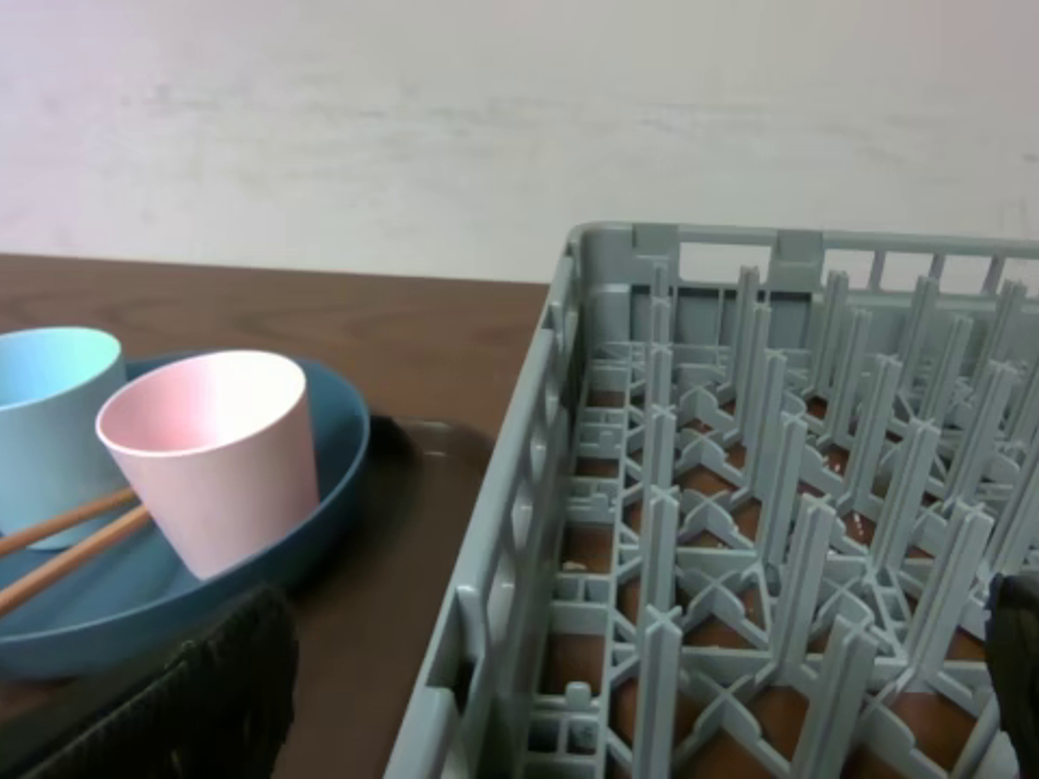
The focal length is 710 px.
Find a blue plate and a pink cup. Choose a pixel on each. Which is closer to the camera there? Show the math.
Blue plate: at (115, 628), depth ~ 23.8 cm
Pink cup: at (206, 423), depth ~ 31.0 cm
Compare the depths: 23.8 < 31.0
Closer: blue plate
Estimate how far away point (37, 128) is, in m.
0.578
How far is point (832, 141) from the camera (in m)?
0.533
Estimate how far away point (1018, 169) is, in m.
0.531
